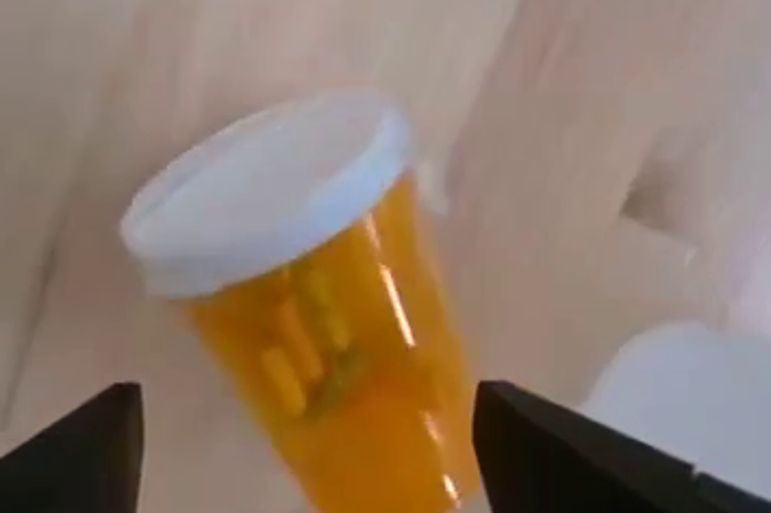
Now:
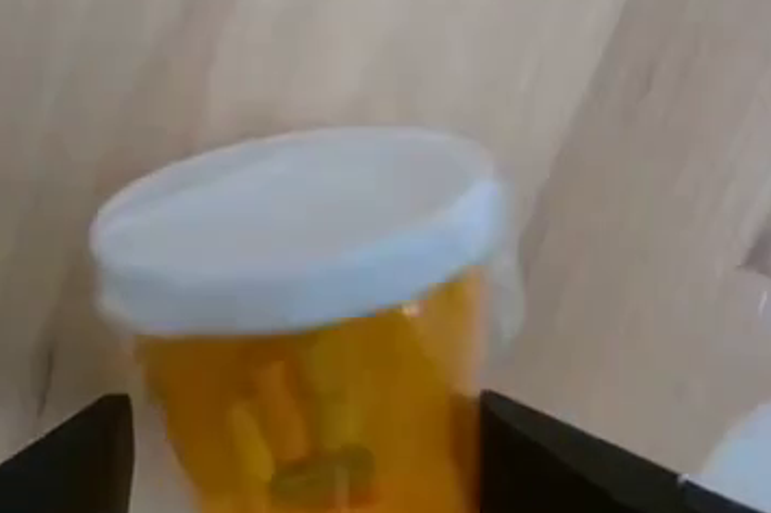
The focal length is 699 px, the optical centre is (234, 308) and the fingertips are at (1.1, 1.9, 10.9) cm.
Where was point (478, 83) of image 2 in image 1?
[405, 55]
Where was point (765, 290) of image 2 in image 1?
[641, 236]
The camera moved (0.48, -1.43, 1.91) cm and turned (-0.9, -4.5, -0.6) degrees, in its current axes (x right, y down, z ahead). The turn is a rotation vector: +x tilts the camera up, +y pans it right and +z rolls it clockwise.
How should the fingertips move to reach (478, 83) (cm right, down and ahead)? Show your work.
Same point in image 1: (405, 55)
Lens distortion: small
Corrected for the turn = (405, 55) rotated by (0.9, 4.5, 0.6) degrees = (468, 39)
Disparity in y = 39 − 83 = -44 px
Pixels from centre = 39 − 308 = -269 px
Depth = (focal length × move down − pixels from centre × move ahead) / disparity = (699 × (-1.43) − (-269) × 1.91) / (-44) = (-999.57 − (-513.79)) / (-44) = -485.78 / (-44) = 11.0 cm
Right of the camera = (x − centre x) × depth / focal length = (478 − 234) × 11.0 / 699 = 3.8 cm
Down from the camera = (y − centre y) × depth / focal length = (83 − 308) × 11.0 / 699 = -3.5 cm
From the fingertips = (right, down, depth) − fingertips = (3.8, -3.5, 11.0) − (1.1, 1.9, 10.9) = (2.7, -5.4, 0.1) cm
If I closed now, would that point be between the fingertips? no
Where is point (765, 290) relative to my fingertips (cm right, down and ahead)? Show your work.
Same point in image 1: (641, 236)
Lens distortion: small
Corrected for the turn = (641, 236) rotated by (0.9, 4.5, 0.6) degrees = (720, 226)
Disparity in y = 226 − 290 = -64 px
Pixels from centre = 226 − 308 = -82 px
Depth = (focal length × move down − pixels from centre × move ahead) / disparity = (699 × (-1.43) − (-82) × 1.91) / (-64) = (-999.57 − (-156.62)) / (-64) = -842.95 / (-64) = 13.2 cm
Right of the camera ≈ 10.2 cm
Down from the camera ≈ -0.4 cm
From the fingertips = (right, down, depth) − fingertips = (10.2, -0.4, 13.2) − (1.1, 1.9, 10.9) = (9.1, -2.3, 2.3) cm
If I closed now, would that point be between the fingertips? no
